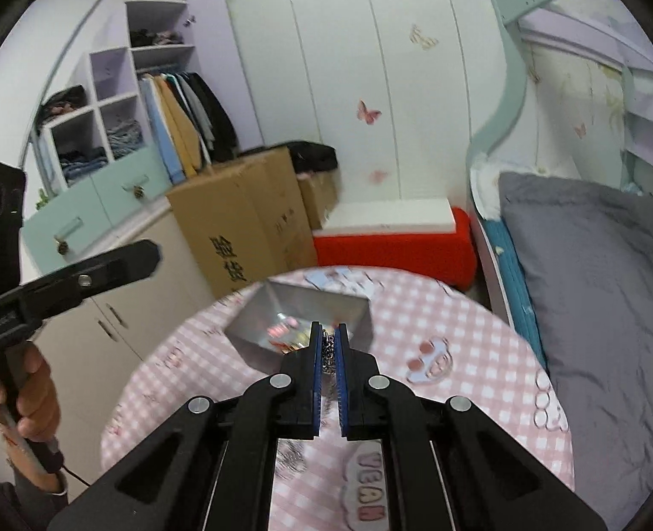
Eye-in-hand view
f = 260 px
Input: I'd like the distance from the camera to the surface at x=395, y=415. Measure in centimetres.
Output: The depth is 6.4 centimetres.
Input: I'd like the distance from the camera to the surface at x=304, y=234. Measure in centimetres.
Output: The depth is 115.1 centimetres.
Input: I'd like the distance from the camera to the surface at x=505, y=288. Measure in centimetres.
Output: The depth is 68.6 centimetres.
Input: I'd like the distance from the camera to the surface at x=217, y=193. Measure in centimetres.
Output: The depth is 82.2 centimetres.
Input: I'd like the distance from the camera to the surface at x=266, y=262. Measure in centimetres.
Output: The depth is 96.4 centimetres.
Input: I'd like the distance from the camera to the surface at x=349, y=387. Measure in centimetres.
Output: The depth is 8.0 centimetres.
